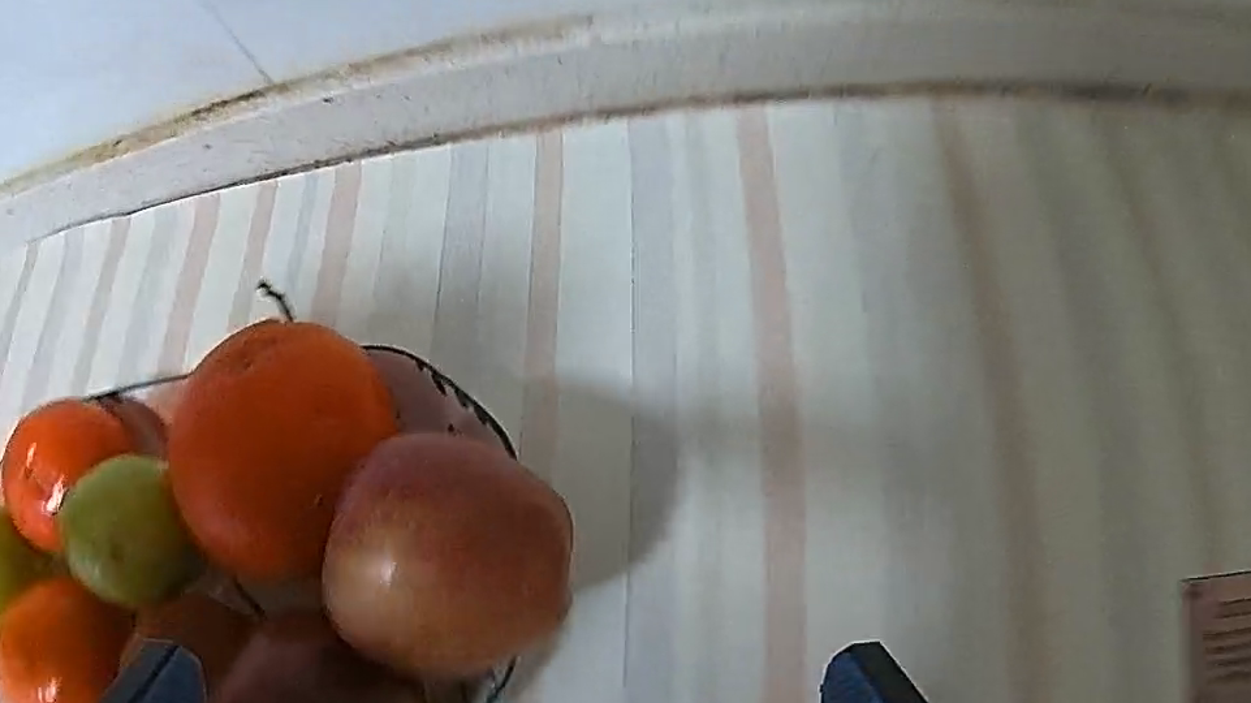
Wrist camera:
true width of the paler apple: 2.4 inches
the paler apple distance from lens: 7.5 inches
